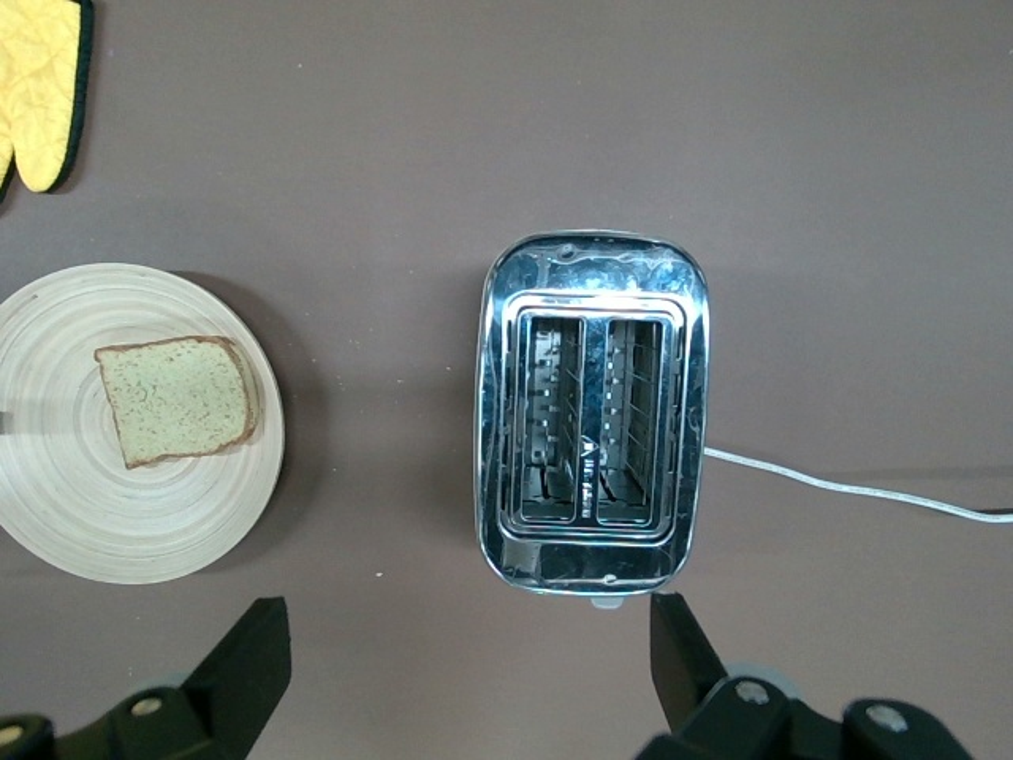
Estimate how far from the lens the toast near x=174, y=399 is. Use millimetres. It's roughly 579 millimetres from the lens.
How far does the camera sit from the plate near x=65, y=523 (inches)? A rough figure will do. The plate near x=65, y=523 sits about 23 inches away.
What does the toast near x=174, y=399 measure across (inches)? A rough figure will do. It's about 5 inches across.
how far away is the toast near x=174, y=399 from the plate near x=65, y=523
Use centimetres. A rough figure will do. About 17 centimetres, straight-line.
